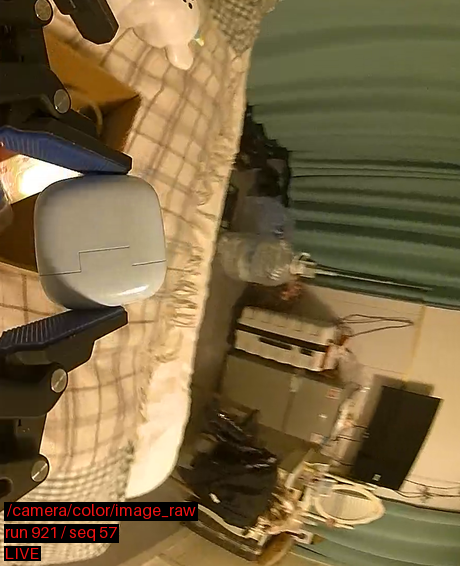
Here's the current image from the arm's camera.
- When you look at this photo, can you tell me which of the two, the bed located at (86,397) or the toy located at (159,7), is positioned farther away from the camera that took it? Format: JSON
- {"answer": "bed"}
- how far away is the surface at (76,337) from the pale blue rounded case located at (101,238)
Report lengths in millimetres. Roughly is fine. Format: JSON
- {"answer_mm": 34}
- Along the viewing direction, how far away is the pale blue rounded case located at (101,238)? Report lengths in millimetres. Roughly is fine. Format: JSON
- {"answer_mm": 100}
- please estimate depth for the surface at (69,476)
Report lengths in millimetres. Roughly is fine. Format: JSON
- {"answer_mm": 342}
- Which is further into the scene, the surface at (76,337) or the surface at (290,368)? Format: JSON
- {"answer": "surface at (290,368)"}
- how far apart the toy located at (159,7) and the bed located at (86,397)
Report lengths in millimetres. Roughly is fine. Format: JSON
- {"answer_mm": 413}
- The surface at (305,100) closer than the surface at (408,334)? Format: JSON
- {"answer": true}
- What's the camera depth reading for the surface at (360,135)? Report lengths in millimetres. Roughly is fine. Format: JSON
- {"answer_mm": 1693}
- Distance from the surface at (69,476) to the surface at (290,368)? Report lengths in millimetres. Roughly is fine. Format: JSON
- {"answer_mm": 1693}
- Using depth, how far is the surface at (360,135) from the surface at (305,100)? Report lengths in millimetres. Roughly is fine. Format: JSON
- {"answer_mm": 473}
